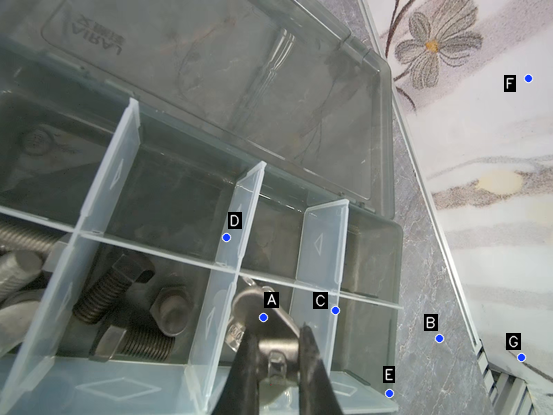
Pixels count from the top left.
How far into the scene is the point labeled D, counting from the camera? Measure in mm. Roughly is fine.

160mm

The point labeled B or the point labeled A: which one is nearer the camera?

the point labeled A

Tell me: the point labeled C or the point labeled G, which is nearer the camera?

the point labeled C

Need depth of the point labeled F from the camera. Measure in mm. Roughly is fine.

267mm

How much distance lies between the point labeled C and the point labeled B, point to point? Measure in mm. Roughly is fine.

242mm

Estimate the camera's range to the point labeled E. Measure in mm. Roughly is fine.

176mm

